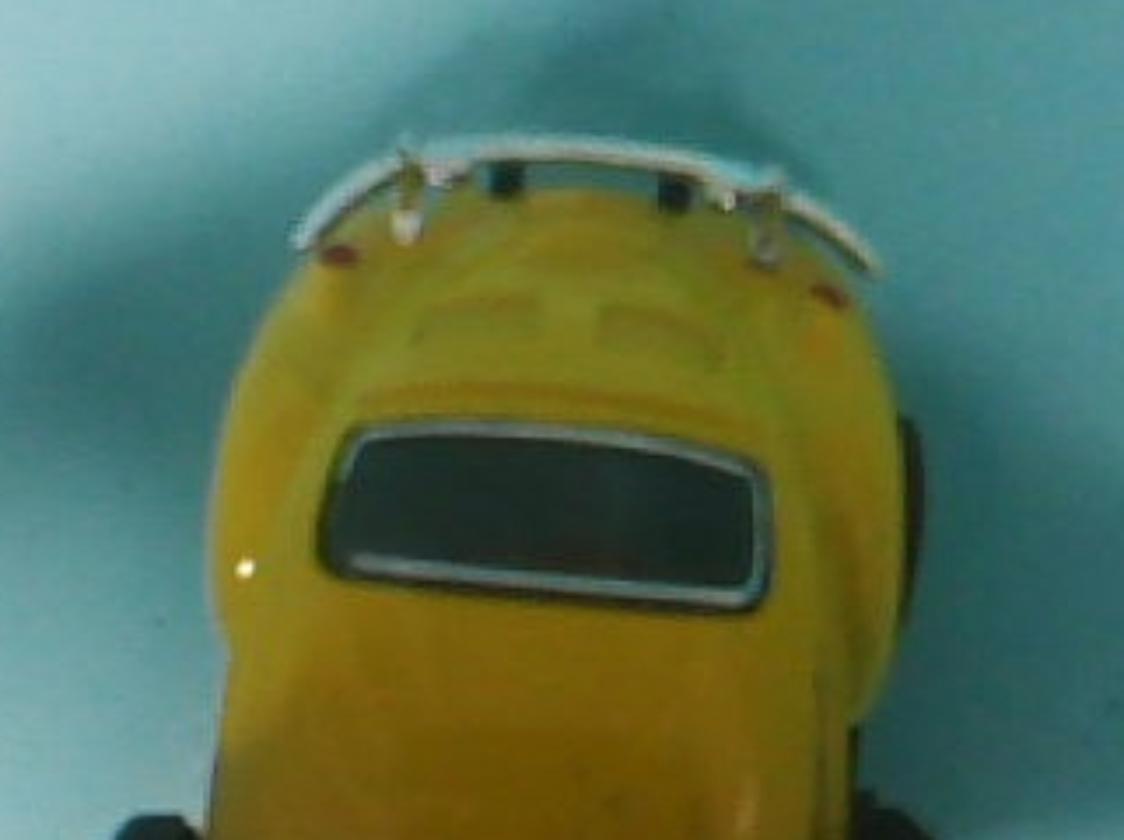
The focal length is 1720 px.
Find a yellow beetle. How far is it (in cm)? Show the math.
Location: (565, 491)
Opposite edges: (216, 780), (844, 822)
Size in the image = √((844 - 216)² + (822 - 780)²) = 629 px
True size ≈ 3.7 cm
Depth = focal length · true size / size in the image = 1720 · 3.7 / 629 = 10.1 cm
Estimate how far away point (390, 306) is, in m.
0.109
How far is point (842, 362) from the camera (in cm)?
11.1
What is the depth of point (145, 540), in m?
0.140
